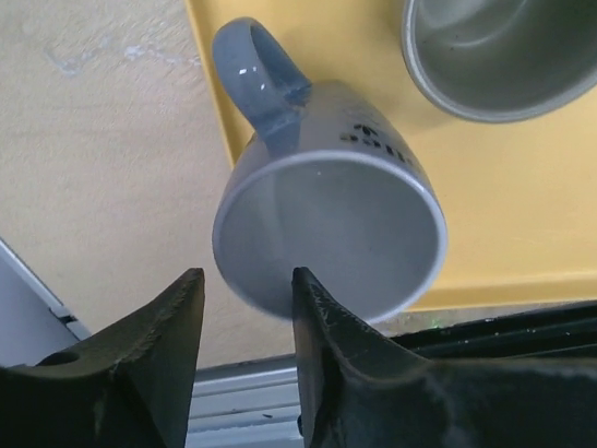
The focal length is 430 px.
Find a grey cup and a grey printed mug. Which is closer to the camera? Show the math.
Grey cup: pixel (508, 31), depth ≈ 15.8 cm
Grey printed mug: pixel (373, 216), depth ≈ 13.6 cm
Comparison: 13.6 < 15.8
Closer to the camera: grey printed mug
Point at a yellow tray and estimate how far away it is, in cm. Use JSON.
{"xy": [526, 189], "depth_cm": 21.0}
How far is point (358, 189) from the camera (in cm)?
13.1
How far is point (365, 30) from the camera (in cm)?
17.2
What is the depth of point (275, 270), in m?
0.144
